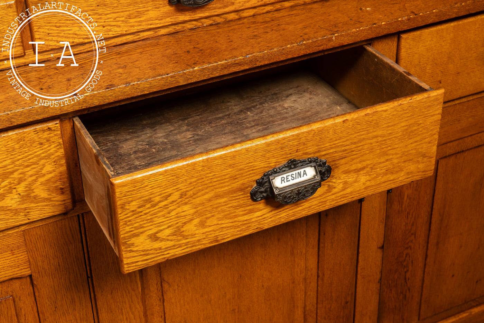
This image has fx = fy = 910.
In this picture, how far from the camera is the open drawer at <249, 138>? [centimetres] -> 121.9
